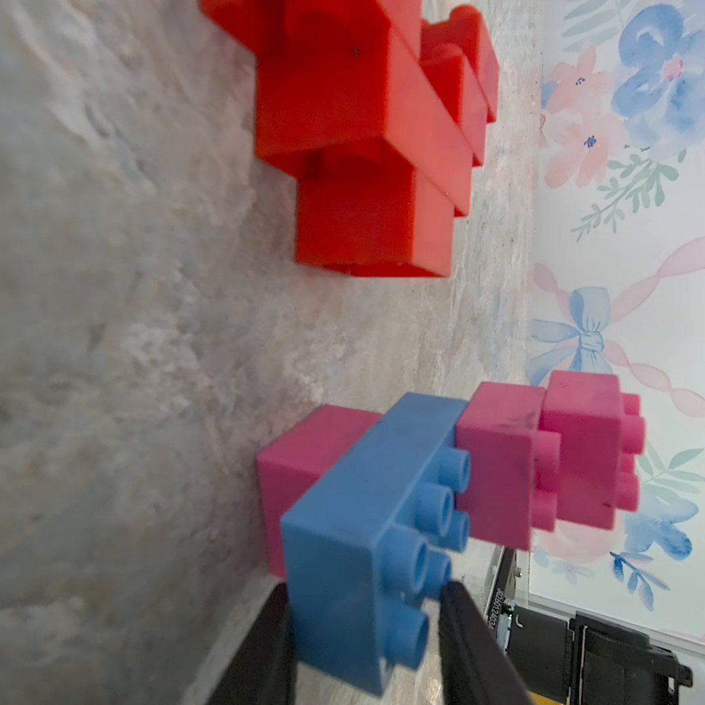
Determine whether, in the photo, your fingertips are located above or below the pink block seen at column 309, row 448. Below.
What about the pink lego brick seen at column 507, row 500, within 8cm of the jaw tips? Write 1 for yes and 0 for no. 1
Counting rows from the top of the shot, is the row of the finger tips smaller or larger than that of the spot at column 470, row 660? Smaller.
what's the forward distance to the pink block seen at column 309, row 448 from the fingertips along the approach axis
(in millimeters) 18mm.
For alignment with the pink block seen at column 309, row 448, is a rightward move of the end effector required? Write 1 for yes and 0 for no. 0
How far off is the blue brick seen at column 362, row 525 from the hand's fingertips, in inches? 1.2in.
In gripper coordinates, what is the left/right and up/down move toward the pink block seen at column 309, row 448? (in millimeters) Left: 14mm and up: 23mm.
